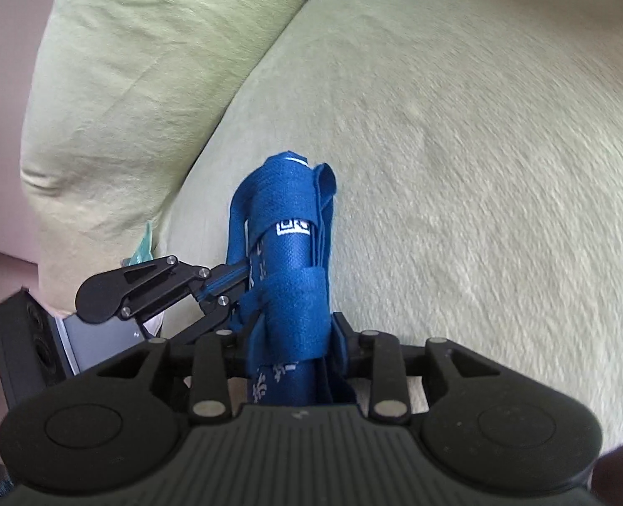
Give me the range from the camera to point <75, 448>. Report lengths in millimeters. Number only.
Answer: 37
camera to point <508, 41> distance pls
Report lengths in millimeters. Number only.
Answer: 121
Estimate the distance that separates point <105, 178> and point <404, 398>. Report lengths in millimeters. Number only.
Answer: 807
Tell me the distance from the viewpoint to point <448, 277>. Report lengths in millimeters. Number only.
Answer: 136
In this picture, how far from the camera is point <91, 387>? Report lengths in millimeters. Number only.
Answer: 55
